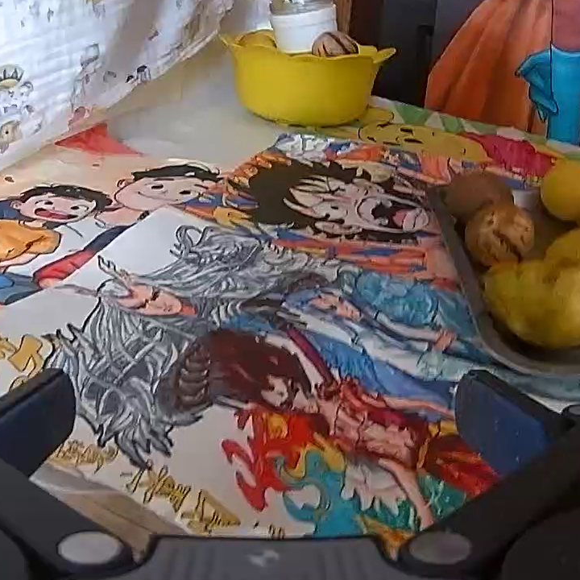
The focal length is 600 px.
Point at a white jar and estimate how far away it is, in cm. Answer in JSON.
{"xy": [302, 21], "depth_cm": 66.6}
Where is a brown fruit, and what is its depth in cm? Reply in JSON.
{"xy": [499, 235], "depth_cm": 38.8}
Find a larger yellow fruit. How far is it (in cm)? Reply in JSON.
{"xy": [571, 188], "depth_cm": 46.9}
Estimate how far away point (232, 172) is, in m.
0.553
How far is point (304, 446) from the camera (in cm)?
23.0
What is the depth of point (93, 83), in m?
0.504
